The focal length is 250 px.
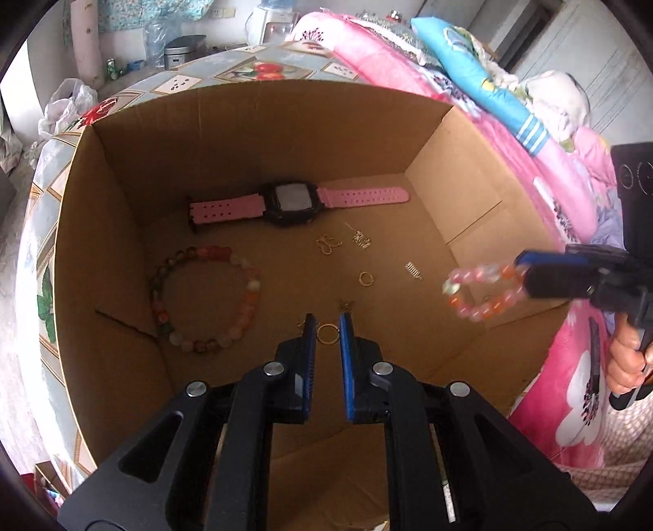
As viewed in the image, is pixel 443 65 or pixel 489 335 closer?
pixel 489 335

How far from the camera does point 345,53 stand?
0.46m

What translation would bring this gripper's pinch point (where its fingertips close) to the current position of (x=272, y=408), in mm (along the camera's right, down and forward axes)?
(-16, 9, -67)

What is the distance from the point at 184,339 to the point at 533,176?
663mm

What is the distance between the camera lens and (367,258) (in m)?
0.22

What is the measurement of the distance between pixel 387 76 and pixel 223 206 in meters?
0.45

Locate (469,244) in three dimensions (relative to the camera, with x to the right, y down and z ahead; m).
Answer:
(0.146, -0.017, 0.229)

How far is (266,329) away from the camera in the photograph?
0.17 metres

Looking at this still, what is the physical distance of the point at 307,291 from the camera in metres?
0.19

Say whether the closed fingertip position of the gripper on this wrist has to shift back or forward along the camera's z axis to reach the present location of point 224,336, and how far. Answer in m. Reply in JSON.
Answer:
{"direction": "forward", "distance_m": 0.030}

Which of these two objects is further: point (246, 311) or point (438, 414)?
point (246, 311)

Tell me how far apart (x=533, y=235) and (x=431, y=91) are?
38.2 centimetres

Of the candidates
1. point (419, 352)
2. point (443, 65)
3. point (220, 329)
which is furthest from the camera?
point (443, 65)

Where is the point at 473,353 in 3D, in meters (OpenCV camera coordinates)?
(0.136, 0.087, 0.192)

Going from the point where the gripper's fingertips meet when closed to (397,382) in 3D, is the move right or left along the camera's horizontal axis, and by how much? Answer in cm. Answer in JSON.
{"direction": "right", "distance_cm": 2.2}

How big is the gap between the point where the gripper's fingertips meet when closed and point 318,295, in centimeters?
6.5

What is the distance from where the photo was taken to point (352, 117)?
17.7 cm

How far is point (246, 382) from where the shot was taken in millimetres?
69

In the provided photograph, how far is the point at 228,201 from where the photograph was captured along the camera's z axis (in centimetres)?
19.2

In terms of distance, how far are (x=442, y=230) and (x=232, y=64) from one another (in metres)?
0.43

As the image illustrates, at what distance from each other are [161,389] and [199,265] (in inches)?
3.86

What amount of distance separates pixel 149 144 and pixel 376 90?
16.6cm

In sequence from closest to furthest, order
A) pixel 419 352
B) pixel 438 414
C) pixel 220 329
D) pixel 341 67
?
pixel 438 414 → pixel 220 329 → pixel 419 352 → pixel 341 67

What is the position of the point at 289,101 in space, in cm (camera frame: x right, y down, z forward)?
(-2.6, -10.7, 14.3)

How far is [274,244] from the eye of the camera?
20.2 cm

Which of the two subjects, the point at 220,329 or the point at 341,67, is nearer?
the point at 220,329

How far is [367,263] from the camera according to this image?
8.66 inches
